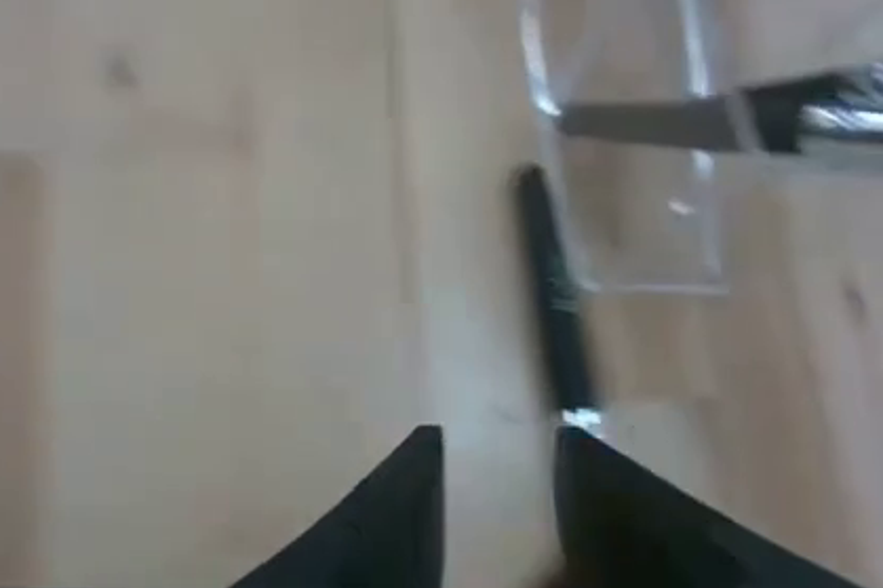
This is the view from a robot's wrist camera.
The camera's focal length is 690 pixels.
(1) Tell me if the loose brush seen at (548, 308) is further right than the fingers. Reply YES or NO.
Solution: YES
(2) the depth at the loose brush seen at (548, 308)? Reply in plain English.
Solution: In camera coordinates, the loose brush seen at (548, 308) has a depth of 7.7 inches.
